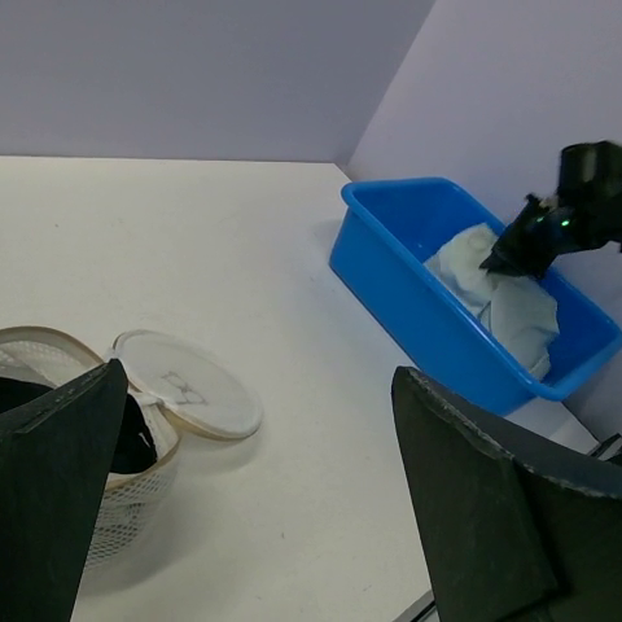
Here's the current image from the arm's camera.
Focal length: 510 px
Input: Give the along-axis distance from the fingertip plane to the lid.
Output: Around 163 millimetres.
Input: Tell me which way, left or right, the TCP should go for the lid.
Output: Left.
